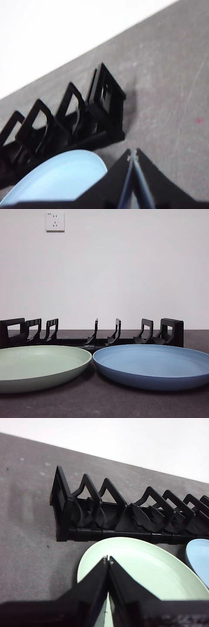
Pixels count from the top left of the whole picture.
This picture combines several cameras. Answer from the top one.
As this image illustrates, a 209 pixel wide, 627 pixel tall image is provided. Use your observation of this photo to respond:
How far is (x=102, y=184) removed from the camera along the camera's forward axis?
3.50 inches

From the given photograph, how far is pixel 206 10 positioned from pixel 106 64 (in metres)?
0.267

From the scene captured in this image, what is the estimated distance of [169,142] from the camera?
287 millimetres

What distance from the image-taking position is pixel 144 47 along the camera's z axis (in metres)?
0.557

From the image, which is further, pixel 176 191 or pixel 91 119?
pixel 91 119

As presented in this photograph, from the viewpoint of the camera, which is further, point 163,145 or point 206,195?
point 163,145

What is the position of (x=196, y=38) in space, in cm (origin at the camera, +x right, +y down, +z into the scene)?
(17.6, -12.8, 44.6)

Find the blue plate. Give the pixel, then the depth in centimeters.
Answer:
[58, 181], 34.2 centimeters

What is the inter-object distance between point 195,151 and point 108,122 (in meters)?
0.125

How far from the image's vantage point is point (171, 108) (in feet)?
1.090

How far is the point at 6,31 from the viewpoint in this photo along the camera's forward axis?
0.817m

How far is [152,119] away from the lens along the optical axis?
1.117ft

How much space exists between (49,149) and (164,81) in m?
0.225

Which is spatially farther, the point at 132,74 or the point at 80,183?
the point at 132,74

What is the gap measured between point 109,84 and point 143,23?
15.12 inches

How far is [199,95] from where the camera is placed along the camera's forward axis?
31.9 cm

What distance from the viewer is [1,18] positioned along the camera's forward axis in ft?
2.601

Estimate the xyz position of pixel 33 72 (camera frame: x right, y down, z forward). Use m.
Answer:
(-0.251, -0.115, 0.900)
